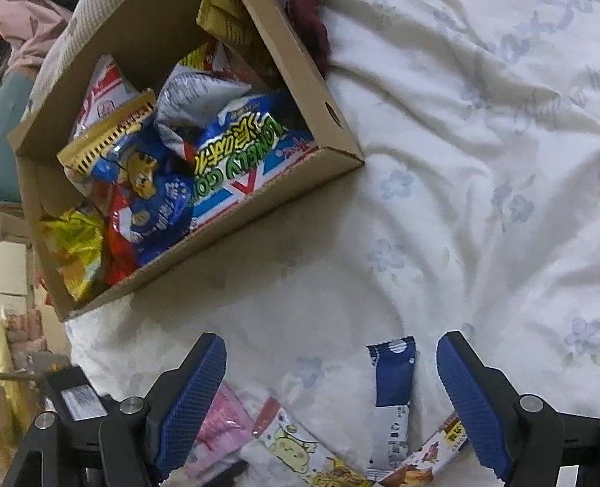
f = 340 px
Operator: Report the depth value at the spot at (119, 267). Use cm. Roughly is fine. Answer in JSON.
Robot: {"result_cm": 26}
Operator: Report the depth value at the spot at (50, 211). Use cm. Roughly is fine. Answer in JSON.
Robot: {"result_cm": 27}
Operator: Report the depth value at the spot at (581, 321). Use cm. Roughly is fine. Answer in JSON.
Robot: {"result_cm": 12}
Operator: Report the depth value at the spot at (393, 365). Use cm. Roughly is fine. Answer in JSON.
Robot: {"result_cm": 18}
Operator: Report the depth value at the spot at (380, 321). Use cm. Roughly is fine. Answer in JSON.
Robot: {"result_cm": 19}
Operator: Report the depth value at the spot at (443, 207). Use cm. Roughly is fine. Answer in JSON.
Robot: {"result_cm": 18}
